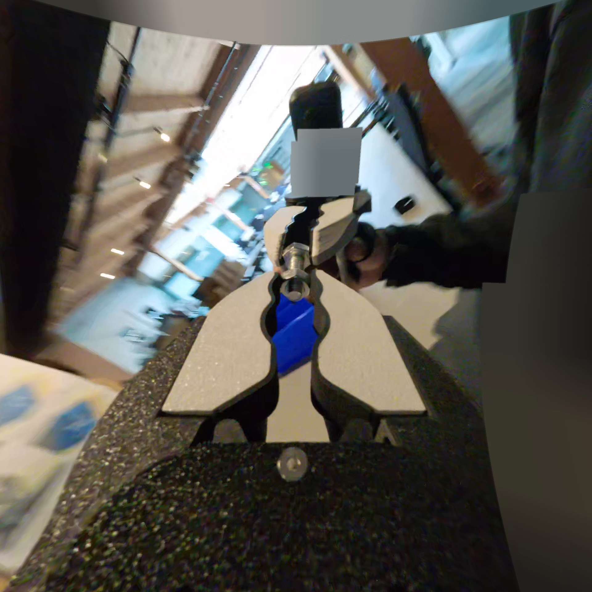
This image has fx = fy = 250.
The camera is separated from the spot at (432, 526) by 0.042 m.
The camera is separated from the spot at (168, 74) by 4.058 m.
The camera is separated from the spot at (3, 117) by 1.856 m.
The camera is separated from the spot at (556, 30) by 0.164 m.
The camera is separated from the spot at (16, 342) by 3.747 m.
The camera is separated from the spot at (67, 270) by 4.797 m.
